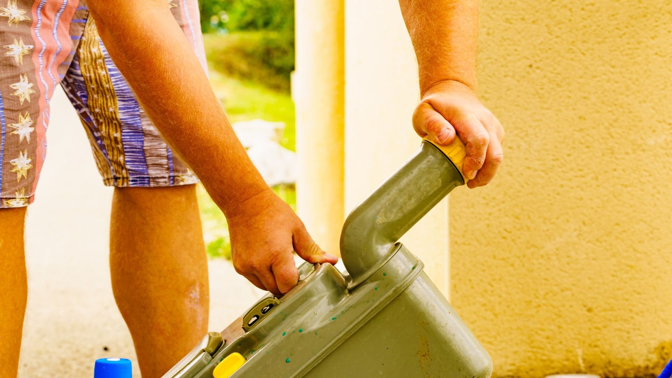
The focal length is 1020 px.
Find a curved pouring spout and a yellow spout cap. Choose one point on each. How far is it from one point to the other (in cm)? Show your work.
Curved pouring spout: at (398, 206), depth ~ 111.2 cm
Yellow spout cap: at (453, 153), depth ~ 110.1 cm
Offset across the image ~ 8.2 cm
Depth offset = 111.2 - 110.1 = 1.1 cm
Straight-line distance = sqrt(offset across the image**2 + depth offset**2) = sqrt(8.2**2 + 1.1**2) = 8.3 cm
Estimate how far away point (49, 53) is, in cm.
124.1
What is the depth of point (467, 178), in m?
1.116
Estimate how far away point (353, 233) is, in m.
1.114
